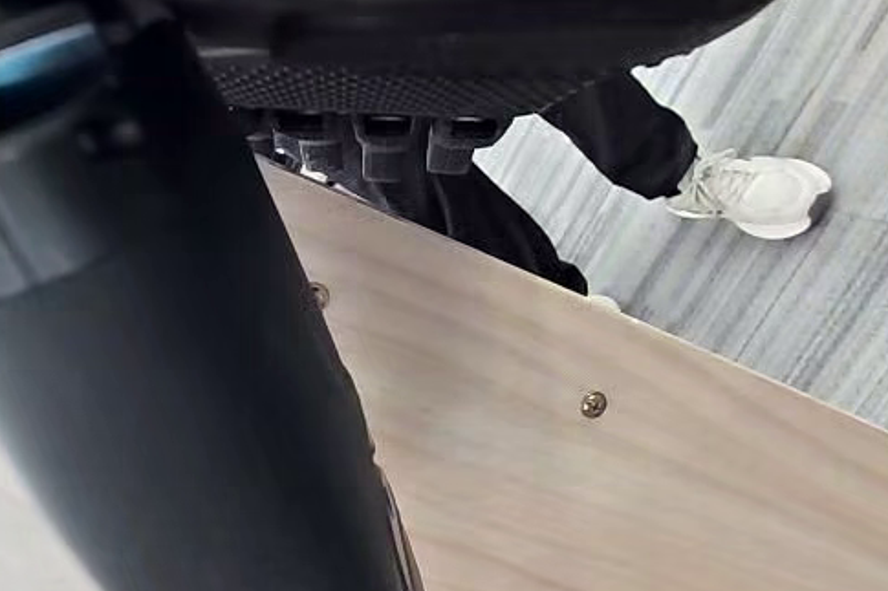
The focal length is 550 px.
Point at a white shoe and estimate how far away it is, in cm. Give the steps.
Location: (762, 189)
Opposite edges: (739, 229), (760, 155)
Size in the image = sqrt((760 - 739)**2 + (229 - 155)**2) = 77 px
Physical size ~ 12.2 cm
Depth = focal length * physical size / size in the image = 550 * 12.2 / 77 = 87.1 cm
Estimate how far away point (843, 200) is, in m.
0.804
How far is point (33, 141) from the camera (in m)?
0.046
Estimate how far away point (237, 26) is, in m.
0.060
